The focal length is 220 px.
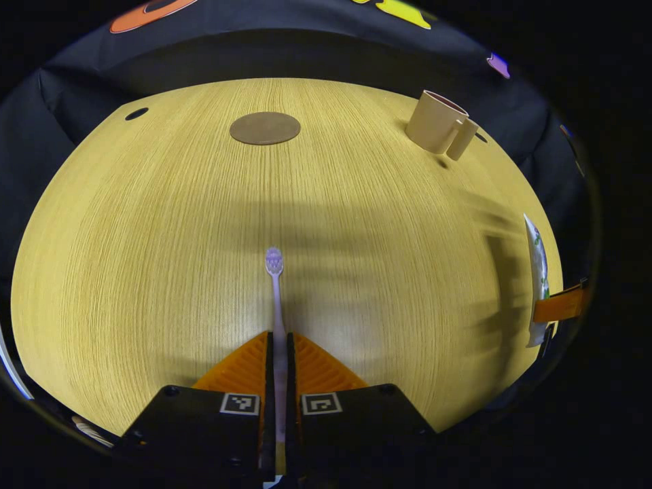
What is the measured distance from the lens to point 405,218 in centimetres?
22.4

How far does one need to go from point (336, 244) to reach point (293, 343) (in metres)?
0.10

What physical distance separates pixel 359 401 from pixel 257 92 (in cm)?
48.7

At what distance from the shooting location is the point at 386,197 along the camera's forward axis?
0.755ft

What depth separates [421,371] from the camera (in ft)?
0.53

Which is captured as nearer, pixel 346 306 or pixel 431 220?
pixel 346 306

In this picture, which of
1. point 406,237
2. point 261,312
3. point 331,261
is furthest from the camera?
point 406,237

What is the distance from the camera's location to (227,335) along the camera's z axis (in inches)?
5.47

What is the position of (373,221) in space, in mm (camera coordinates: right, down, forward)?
(48, -25, 211)

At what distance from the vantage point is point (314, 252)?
0.604 ft

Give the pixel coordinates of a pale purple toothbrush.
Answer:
(275, 292)

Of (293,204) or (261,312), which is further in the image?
(293,204)

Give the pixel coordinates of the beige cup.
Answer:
(439, 122)

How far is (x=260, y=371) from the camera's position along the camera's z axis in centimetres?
9.3

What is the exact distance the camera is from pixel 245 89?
30.4 centimetres

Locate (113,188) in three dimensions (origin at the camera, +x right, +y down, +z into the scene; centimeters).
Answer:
(-26.0, -8.5, 16.2)

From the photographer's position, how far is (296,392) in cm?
7.8

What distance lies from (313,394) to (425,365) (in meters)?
0.15

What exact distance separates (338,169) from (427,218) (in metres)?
0.12

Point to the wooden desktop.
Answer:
[155, 237]

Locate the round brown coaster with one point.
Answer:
[265,128]
